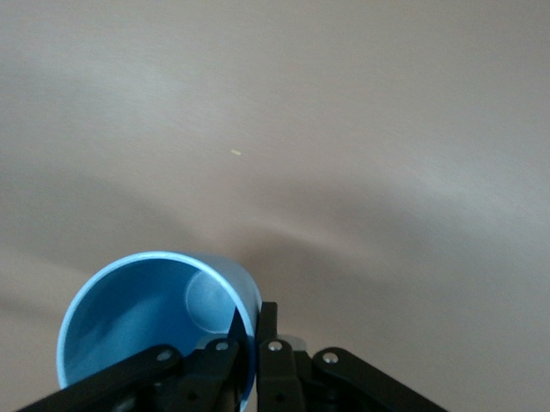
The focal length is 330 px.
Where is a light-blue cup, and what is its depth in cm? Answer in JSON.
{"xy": [153, 298], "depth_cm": 19.2}
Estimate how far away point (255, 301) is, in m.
0.167
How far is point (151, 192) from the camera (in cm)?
27.3
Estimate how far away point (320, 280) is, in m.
0.289
